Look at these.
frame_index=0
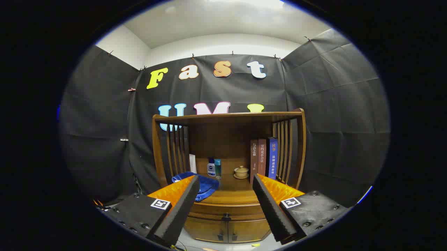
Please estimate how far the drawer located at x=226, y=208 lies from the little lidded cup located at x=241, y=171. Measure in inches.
approx 10.8 in
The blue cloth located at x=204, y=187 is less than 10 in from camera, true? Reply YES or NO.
NO
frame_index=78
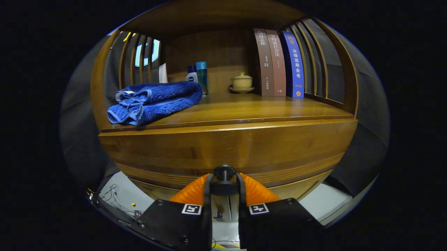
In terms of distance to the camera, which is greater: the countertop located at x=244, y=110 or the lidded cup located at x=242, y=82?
The lidded cup, it's more distant.
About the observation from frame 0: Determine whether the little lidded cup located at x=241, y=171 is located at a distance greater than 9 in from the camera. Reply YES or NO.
YES
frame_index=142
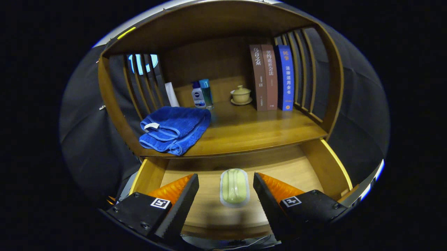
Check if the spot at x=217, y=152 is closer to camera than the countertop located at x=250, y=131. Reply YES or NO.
YES
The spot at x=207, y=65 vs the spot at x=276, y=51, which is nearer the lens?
Should be the spot at x=276, y=51.
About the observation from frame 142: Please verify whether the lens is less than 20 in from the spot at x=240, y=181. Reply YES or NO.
YES
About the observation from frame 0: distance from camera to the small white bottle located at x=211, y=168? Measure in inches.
The camera is 25.7 in from the small white bottle located at x=211, y=168.
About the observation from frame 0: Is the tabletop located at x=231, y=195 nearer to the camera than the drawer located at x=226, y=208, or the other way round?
Closer: the drawer
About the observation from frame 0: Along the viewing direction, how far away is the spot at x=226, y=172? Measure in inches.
27.3 in, roughly.
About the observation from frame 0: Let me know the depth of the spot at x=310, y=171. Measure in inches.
It's roughly 28.6 in from the lens.
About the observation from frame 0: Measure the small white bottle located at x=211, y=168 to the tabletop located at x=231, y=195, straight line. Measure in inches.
roughly 10.3 in
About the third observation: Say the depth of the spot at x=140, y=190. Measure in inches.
Maybe 7.5 in.
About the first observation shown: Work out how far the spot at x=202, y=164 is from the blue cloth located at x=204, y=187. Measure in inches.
11.5 in or so.
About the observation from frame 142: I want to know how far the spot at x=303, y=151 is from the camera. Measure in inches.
The spot at x=303, y=151 sits about 12.4 in away.
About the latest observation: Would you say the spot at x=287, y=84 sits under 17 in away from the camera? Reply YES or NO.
YES
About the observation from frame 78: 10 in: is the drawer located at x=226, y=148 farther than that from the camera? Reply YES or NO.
NO
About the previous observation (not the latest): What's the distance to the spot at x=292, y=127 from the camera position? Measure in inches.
The camera is 4.5 in from the spot at x=292, y=127.
